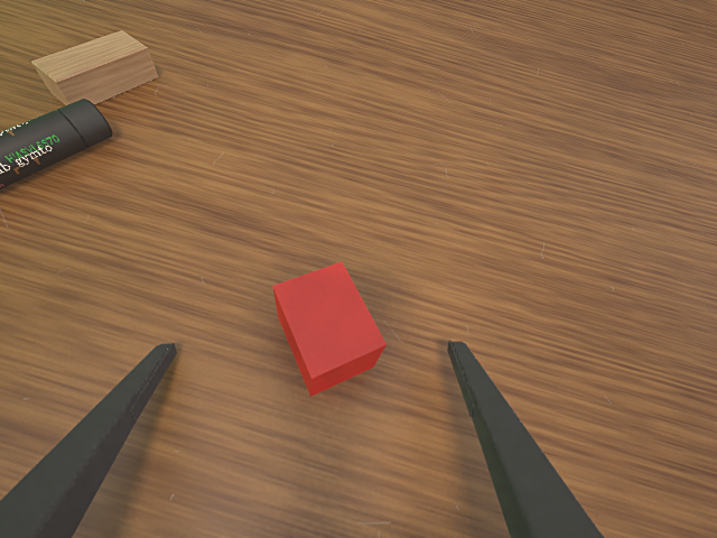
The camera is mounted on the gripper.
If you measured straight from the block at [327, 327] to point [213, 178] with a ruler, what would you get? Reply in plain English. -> Somewhere around 4 inches.
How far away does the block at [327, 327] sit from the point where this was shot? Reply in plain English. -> The block at [327, 327] sits about 4 inches away.
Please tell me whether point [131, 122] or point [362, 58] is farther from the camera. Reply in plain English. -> The more distant is point [362, 58].
